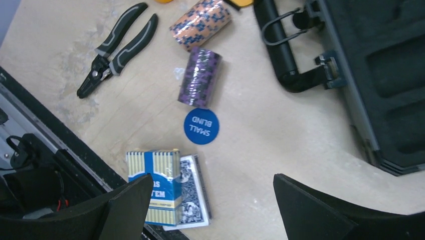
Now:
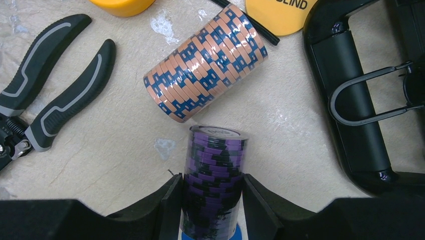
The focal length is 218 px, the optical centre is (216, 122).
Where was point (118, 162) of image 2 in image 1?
[153, 82]
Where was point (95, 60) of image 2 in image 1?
[147, 24]
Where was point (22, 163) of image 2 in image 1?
[104, 85]
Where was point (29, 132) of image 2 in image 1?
[111, 63]
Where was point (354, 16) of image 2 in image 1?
out of view
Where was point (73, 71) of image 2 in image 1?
[136, 32]
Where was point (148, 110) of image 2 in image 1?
[171, 52]
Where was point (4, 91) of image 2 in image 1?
[103, 43]
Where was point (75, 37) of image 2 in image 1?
[139, 15]
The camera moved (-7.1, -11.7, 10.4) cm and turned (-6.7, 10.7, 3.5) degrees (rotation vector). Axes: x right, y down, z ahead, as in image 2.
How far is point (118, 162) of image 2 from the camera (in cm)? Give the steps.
Match in image 1: (153, 82)
Lens distortion: small
With the camera's turn undone = (153, 82) rotated by (6.7, -10.7, -3.5) degrees = (100, 56)
Shift in y = 56 - 162 = -106 px
Pixels from centre = 56 - 122 = -66 px
Depth = (focal length * move down - pixels from centre * move ahead) / shift = (218 * (-11.7) - (-66) * 10.4) / (-106) = (-2550.6 - (-686.4)) / (-106) = -1864.2 / (-106) = 17.6 cm
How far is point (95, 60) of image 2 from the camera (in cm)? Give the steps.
Match in image 1: (147, 24)
Lens distortion: small
With the camera's turn undone = (147, 24) rotated by (6.7, -10.7, -3.5) degrees = (84, -13)
Shift in y = -13 - 60 = -73 px
Pixels from centre = -13 - 122 = -135 px
Depth = (focal length * move down - pixels from centre * move ahead) / shift = (218 * (-11.7) - (-135) * 10.4) / (-73) = (-2550.6 - (-1404)) / (-73) = -1146.6 / (-73) = 15.7 cm
